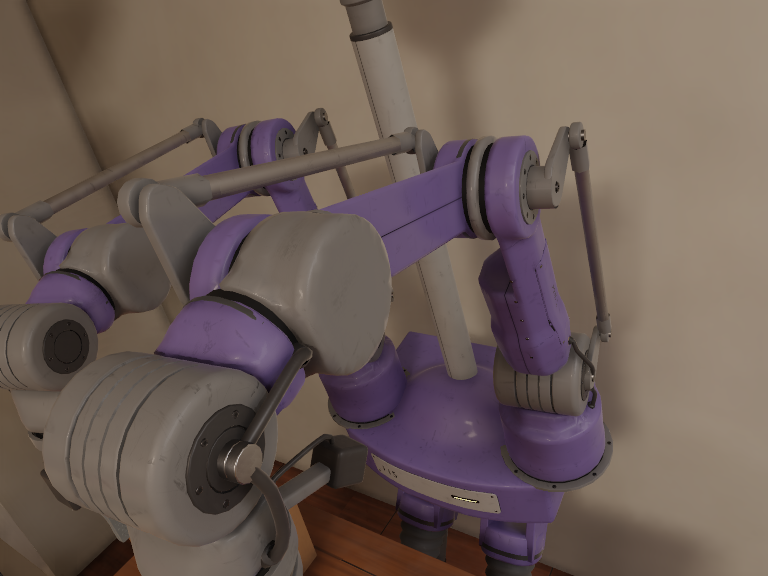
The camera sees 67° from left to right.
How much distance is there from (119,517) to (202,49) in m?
1.314

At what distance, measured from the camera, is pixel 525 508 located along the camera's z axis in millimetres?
885

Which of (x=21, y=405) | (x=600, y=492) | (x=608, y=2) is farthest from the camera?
(x=600, y=492)

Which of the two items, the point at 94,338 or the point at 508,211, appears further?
the point at 508,211

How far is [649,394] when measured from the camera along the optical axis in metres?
1.149

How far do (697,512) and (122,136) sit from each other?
1747 millimetres

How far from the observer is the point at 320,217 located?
277mm

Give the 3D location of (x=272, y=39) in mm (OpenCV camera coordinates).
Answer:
(-233, -518, 1202)

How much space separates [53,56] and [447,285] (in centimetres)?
145.0

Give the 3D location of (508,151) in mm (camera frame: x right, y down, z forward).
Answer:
(111, -122, 515)

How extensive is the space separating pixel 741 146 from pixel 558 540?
111.6 centimetres

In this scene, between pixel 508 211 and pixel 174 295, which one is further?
pixel 174 295

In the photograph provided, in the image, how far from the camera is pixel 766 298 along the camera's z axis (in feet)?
3.072

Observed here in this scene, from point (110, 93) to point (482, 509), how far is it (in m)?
1.438

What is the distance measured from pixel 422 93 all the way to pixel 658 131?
418mm

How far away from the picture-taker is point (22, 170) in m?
1.622

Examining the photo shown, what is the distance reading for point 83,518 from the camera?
6.224 feet

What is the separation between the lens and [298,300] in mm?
254

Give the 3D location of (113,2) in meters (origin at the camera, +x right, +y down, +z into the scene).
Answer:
(-0.657, -0.693, 1.400)

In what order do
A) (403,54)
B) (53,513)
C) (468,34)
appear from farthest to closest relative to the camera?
1. (53,513)
2. (403,54)
3. (468,34)

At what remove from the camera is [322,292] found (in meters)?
0.262

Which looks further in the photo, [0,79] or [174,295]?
[174,295]

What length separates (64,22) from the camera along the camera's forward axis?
1.538m
